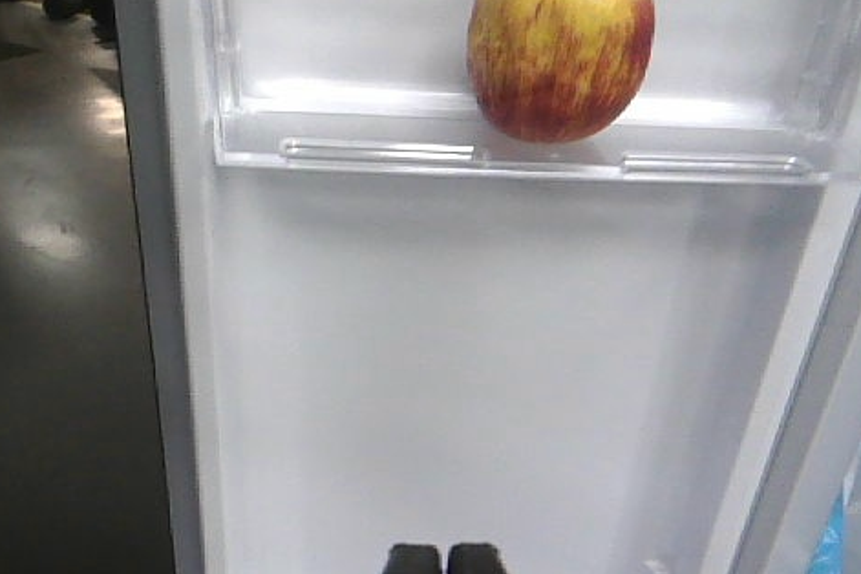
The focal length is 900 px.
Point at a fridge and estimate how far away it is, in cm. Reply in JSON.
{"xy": [600, 357], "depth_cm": 49.9}
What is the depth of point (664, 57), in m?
0.40
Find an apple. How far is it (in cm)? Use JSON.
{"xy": [560, 42], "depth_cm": 32.4}
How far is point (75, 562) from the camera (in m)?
1.41
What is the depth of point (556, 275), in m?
0.47
